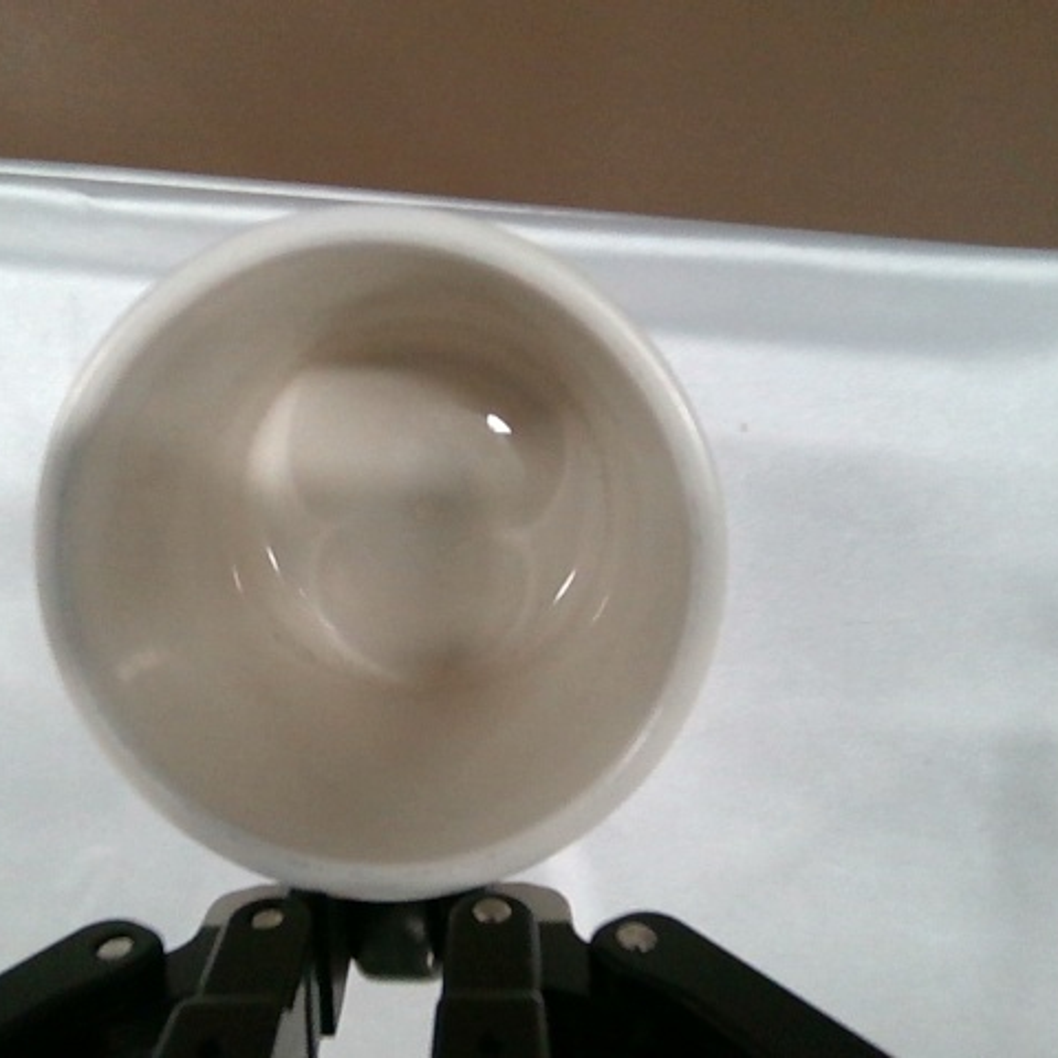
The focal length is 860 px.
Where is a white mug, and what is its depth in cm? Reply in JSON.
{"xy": [380, 534], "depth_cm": 19.7}
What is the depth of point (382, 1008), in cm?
35.1
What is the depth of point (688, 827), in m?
0.34
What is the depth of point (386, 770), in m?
0.16
